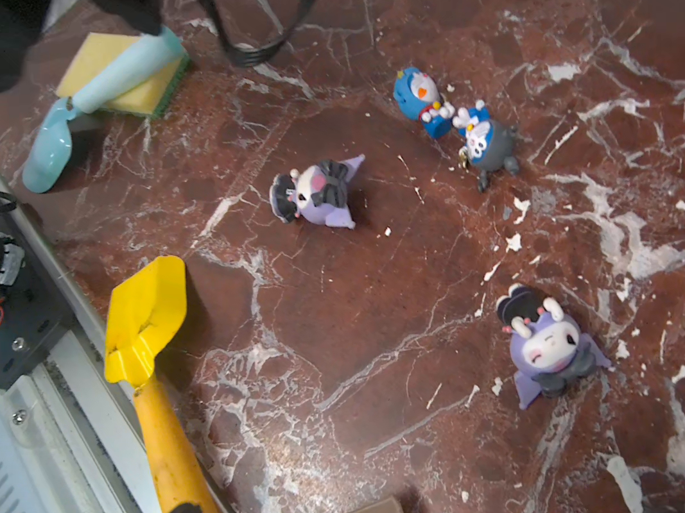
[request] Depth to the spot at (669,454), please. A rough figure will do. Say it as you would aloud.
[reply] Eighteen centimetres
[request] Check whether the distance from the camera to the spot at (350,331) exceeds 10 centimetres. Write 1 for yes and 0 for no.
[reply] 1
[request] Report the depth value at the spot at (589,365). A rough figure will do. Say it as you would aloud.
[reply] Nineteen centimetres
